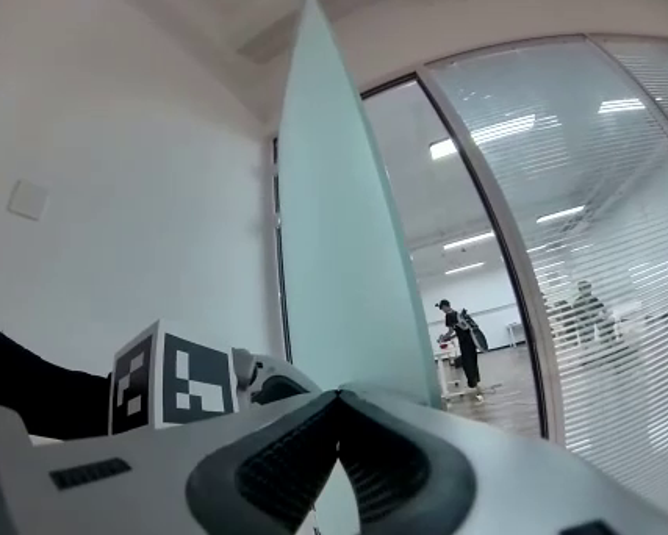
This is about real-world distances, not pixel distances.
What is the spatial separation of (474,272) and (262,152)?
4.754m

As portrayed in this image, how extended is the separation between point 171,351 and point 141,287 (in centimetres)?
62.0

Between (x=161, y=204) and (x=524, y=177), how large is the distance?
1.225 metres

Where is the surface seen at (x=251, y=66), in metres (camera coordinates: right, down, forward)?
(-0.605, -1.448, 1.357)

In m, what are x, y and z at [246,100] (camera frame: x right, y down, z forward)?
(-0.537, -1.013, 1.223)

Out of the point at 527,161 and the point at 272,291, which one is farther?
the point at 272,291

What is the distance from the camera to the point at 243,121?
1.152 m

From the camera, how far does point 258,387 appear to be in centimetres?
18.7

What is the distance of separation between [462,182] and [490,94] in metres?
2.734

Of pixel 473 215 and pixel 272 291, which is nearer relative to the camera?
pixel 272 291

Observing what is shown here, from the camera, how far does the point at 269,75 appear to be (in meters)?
1.484

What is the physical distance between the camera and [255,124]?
1255 millimetres

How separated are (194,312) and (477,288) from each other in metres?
5.072

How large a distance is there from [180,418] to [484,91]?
4.292 ft

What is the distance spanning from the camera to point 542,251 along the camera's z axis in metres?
0.593

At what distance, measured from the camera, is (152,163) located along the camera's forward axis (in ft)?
2.115

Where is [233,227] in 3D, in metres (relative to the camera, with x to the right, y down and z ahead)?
(-0.417, -0.167, 0.938)

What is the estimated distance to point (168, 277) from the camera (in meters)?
0.633

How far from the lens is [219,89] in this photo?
1017mm

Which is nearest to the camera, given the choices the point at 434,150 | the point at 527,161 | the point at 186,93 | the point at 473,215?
the point at 527,161

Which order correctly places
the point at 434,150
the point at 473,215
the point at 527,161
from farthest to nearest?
the point at 473,215, the point at 434,150, the point at 527,161

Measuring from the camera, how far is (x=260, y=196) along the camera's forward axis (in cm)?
114.9

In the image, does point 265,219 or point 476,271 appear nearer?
point 265,219
